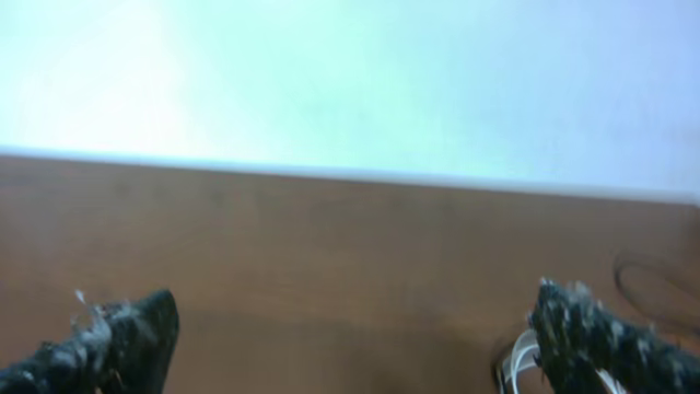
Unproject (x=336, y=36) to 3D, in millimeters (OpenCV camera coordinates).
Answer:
(-17, -262, 585)

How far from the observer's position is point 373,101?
24.90 inches

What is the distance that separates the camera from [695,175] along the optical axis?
0.632 metres

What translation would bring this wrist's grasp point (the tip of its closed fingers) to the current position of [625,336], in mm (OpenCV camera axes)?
(55, -7, -26)

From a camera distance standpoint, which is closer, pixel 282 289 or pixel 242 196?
pixel 282 289

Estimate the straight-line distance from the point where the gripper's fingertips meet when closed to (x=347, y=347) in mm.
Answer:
316

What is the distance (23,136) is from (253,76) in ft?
1.832

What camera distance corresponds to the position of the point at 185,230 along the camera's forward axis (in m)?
0.545

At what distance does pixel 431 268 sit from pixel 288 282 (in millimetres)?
193

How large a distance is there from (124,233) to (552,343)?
595 mm

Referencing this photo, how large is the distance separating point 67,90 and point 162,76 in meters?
0.214

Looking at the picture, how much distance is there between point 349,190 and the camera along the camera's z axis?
2.111 ft

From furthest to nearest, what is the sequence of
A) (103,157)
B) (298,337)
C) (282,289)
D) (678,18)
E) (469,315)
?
(103,157) > (678,18) > (282,289) > (469,315) > (298,337)

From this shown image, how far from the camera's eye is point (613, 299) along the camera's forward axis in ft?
1.443

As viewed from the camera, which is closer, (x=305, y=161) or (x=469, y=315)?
(x=469, y=315)

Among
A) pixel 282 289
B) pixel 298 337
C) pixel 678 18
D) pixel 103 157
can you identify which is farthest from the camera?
pixel 103 157

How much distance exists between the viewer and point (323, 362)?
1.206 ft

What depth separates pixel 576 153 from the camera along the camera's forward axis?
0.637 meters

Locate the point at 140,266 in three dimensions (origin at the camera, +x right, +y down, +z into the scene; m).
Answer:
(-0.280, 0.097, 0.479)

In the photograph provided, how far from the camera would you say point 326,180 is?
0.676 metres

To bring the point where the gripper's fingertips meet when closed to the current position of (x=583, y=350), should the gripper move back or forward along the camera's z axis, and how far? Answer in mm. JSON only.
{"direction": "back", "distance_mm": 19}

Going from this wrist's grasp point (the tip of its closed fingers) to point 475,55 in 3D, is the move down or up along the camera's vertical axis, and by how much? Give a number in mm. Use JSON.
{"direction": "up", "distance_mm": 263}

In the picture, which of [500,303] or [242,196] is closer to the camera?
[500,303]

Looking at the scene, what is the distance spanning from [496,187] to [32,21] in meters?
0.895

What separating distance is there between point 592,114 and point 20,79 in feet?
3.518

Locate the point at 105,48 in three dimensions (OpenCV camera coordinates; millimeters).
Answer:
(-442, -269, 643)

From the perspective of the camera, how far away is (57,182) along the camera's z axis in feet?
2.162
